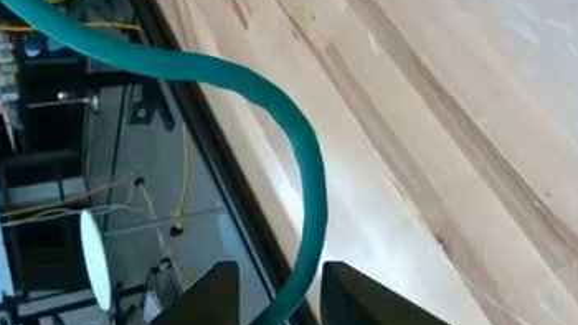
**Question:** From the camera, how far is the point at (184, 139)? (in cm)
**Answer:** 278.4

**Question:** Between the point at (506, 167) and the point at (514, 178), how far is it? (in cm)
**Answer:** 0.6

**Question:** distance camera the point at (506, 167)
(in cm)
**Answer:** 24.1

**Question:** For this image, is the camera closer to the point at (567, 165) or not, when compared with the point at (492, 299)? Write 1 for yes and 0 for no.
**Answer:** 1

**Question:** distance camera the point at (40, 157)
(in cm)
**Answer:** 486.0

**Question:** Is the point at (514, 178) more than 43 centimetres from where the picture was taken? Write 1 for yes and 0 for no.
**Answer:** 0

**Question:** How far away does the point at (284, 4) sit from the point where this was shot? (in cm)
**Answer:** 36.4

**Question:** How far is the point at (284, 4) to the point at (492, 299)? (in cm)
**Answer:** 22.3

